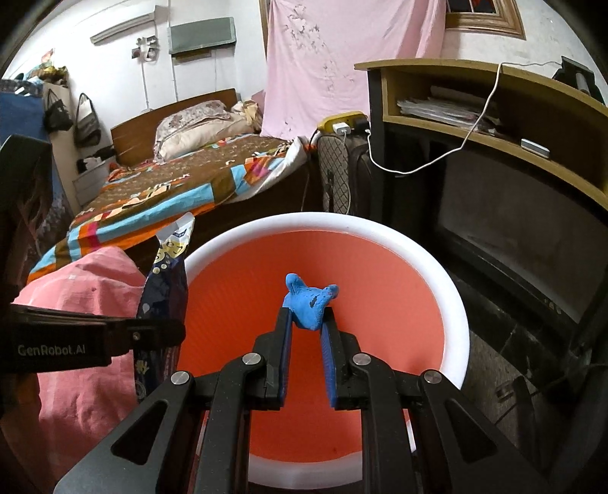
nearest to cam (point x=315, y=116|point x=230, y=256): point x=230, y=256
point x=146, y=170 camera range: 1.468 metres
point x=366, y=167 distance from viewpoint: 0.591 metres
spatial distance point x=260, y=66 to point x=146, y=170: 1.291 metres
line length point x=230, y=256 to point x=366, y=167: 0.483 metres
